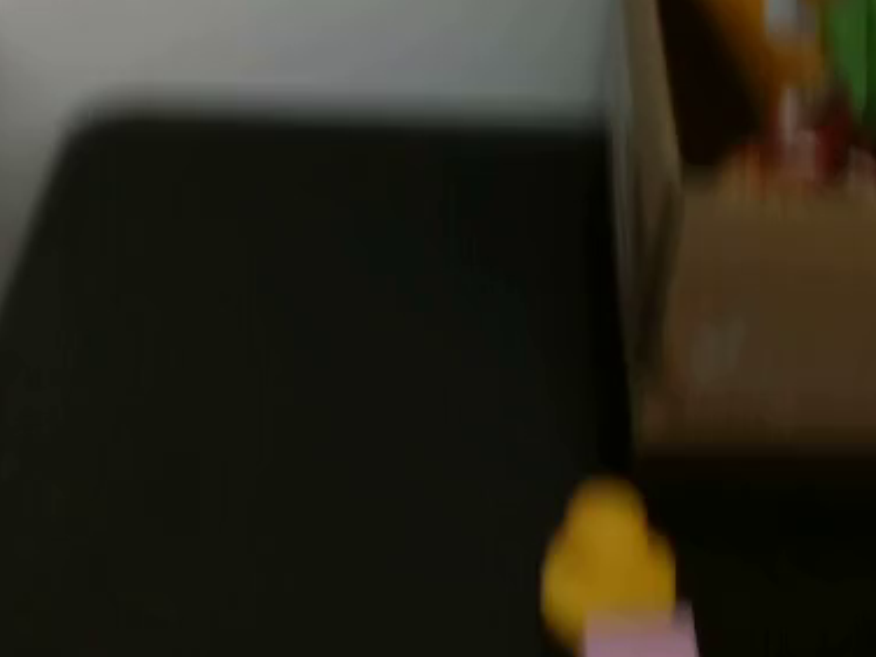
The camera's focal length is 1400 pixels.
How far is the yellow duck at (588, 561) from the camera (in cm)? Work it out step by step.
Real size ≈ 4.3 cm
Edges: (541, 580), (656, 535)
Size in the image = √((656 − 541)² + (580 − 535)²) = 123 px
Distance = focal length × real size / size in the image = 1400 × 4.3 / 123 = 48.9 cm
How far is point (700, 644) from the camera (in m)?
0.49
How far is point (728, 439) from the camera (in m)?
0.55
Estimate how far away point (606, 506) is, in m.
0.49
